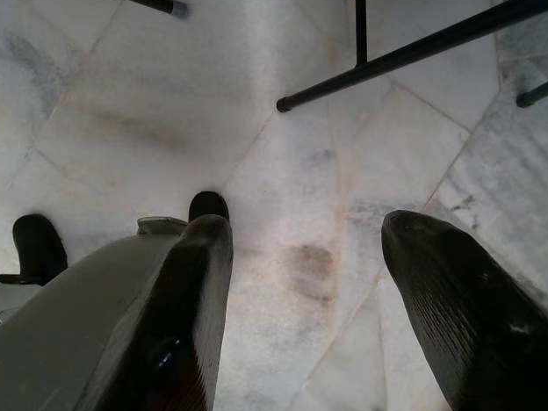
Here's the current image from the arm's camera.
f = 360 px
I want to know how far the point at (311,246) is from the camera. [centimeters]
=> 65.8 cm
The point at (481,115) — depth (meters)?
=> 0.661 m
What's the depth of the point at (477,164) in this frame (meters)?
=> 0.668 m
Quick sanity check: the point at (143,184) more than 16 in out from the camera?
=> yes
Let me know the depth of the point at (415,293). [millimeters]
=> 84 mm
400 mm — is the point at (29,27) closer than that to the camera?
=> no
